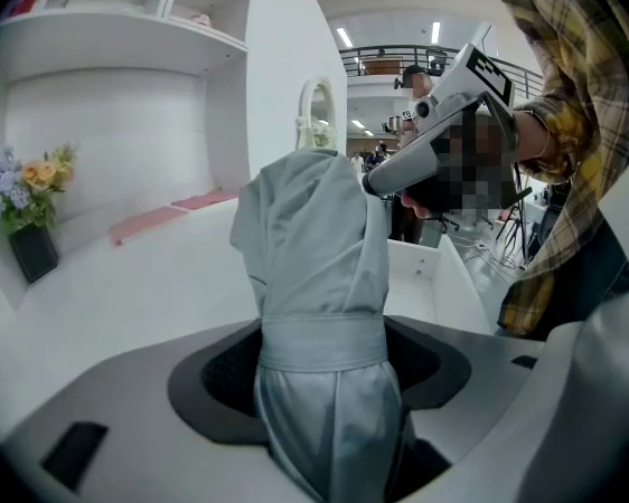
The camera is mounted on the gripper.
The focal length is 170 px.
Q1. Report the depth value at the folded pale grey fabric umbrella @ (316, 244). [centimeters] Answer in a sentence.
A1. It's roughly 9.5 cm from the lens.

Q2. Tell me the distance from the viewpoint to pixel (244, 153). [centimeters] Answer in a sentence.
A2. It's 47.8 cm away.

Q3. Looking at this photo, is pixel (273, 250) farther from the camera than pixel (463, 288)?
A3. No

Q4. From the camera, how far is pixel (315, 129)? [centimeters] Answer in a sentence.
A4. Its depth is about 97.1 cm.

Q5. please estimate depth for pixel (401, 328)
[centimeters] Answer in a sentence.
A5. That's 8.8 cm.

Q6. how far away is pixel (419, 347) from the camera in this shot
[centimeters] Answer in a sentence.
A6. I'd estimate 6.9 cm.

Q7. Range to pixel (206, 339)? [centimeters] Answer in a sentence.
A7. Pixel (206, 339) sits about 7.3 cm away.

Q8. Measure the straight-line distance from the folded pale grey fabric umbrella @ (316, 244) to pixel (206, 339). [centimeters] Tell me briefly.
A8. roughly 7.7 cm

